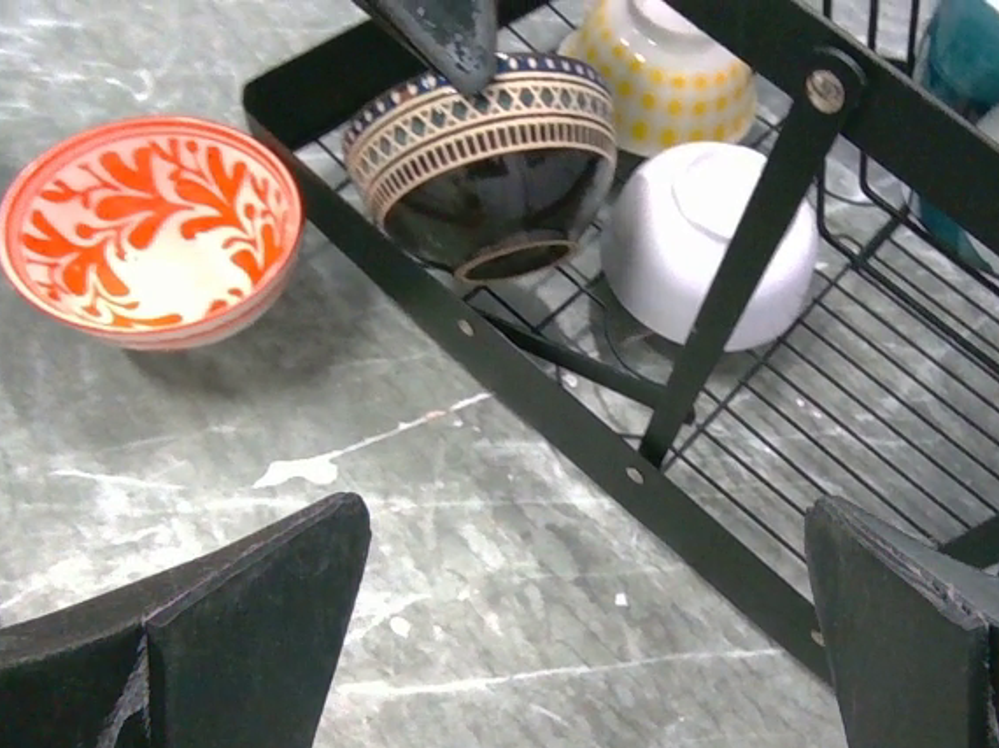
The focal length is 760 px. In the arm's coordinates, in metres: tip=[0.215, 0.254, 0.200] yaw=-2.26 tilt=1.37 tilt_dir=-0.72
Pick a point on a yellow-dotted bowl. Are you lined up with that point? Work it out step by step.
Yellow-dotted bowl: at (680, 86)
Going straight down, the gripper lands at: (524, 677)
Error right in the image ≈ 0.060 m
Error up in the image ≈ 0.292 m
Image right, in the arm's axes = (cos(yaw), sin(yaw)) = (cos(-2.26), sin(-2.26)) = (-0.636, -0.772)
Image up, in the arm's axes = (-sin(yaw), cos(yaw)) = (0.772, -0.636)
Move = error right × image right + error up × image up = 0.060 × (-0.636, -0.772) + 0.292 × (0.772, -0.636) = (0.187, -0.232) m
New position = tip + move = (0.215, 0.254) + (0.187, -0.232) = (0.402, 0.022) m
Length of the move = √(0.187² + (-0.232)²) = 0.298 m
Lined up (within 0.02 m)? 0.298 ≥ 0.02, so no
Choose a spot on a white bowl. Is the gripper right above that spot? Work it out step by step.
White bowl: at (680, 202)
Going straight down, the gripper lands at: (524, 677)
Error right in the image ≈ 0.054 m
Error up in the image ≈ 0.196 m
Image right, in the arm's axes = (cos(yaw), sin(yaw)) = (cos(-2.26), sin(-2.26)) = (-0.636, -0.772)
Image up, in the arm's axes = (-sin(yaw), cos(yaw)) = (0.772, -0.636)
Move = error right × image right + error up × image up = 0.054 × (-0.636, -0.772) + 0.196 × (0.772, -0.636) = (0.117, -0.166) m
New position = tip + move = (0.215, 0.254) + (0.117, -0.166) = (0.332, 0.088) m
Length of the move = √(0.117² + (-0.166)²) = 0.203 m
Lined up (within 0.02 m)? 0.203 ≥ 0.02, so no
